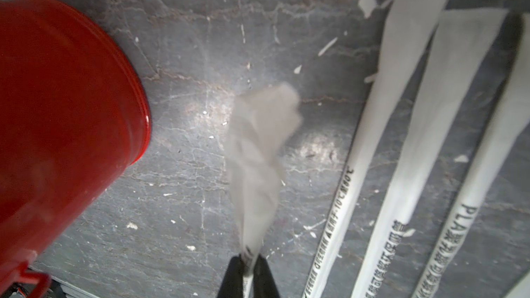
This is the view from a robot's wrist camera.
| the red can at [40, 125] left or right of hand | left |
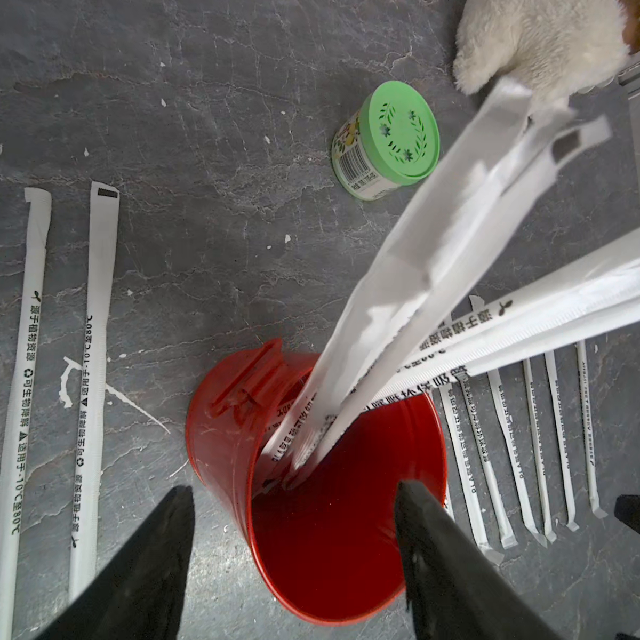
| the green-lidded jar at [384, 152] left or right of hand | right |
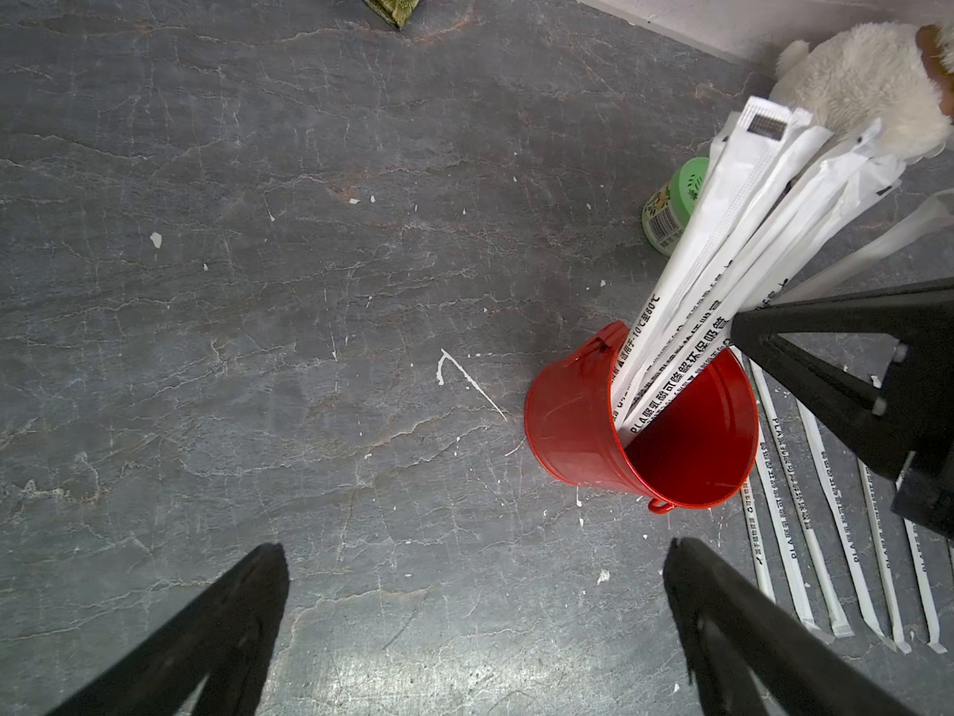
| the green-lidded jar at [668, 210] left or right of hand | right |
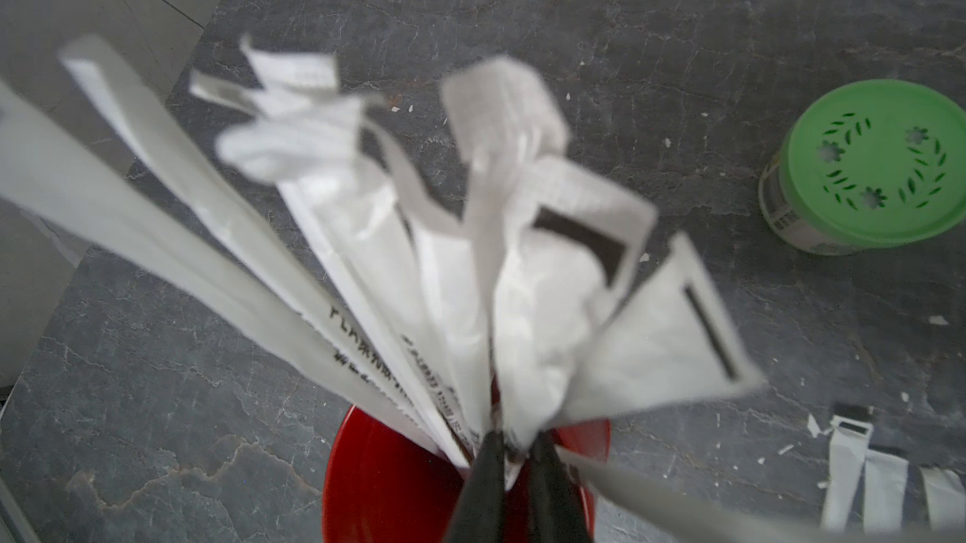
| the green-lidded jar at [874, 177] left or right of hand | right |
